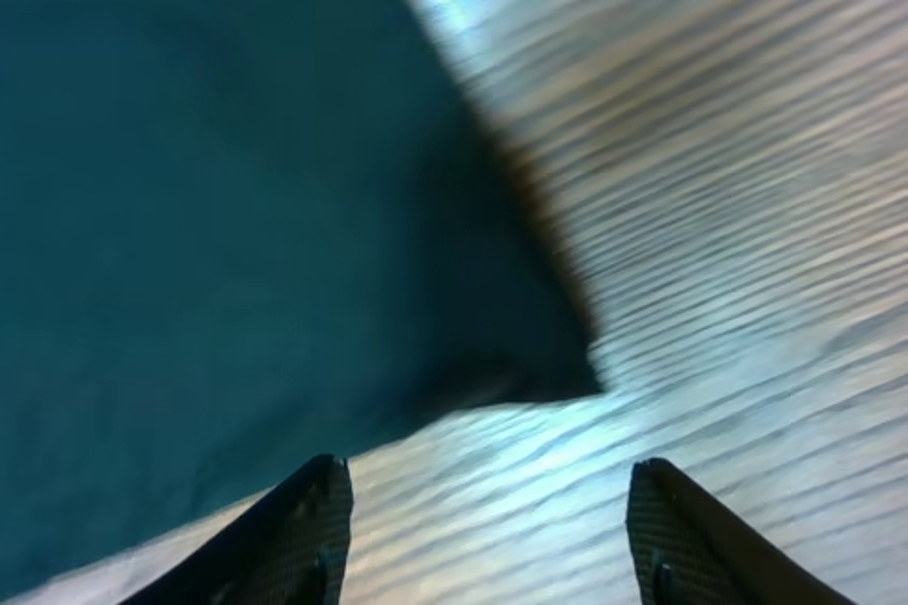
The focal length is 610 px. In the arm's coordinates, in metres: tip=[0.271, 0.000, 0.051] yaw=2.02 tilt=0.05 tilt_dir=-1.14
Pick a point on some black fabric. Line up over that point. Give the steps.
Black fabric: pixel (226, 276)
Where the gripper would land: (501, 305)
Error right in the image: about -0.071 m
Error up in the image: about 0.005 m
Image right, in the arm's axes = (cos(yaw), sin(yaw)) = (cos(2.02), sin(2.02)) = (-0.434, 0.901)
Image up, in the arm's axes = (-sin(yaw), cos(yaw)) = (-0.901, -0.434)
Move = error right * image right + error up * image up = -0.071 * (-0.434, 0.901) + 0.005 * (-0.901, -0.434) = (0.026, -0.066) m
New position = tip + move = (0.271, 0.000) + (0.026, -0.066) = (0.297, -0.066) m
Distance to move = sqrt(0.026^2 + (-0.066)^2) = 0.071 m
Lined up before moving (within 0.02 m)? 0.071 >= 0.02, so no
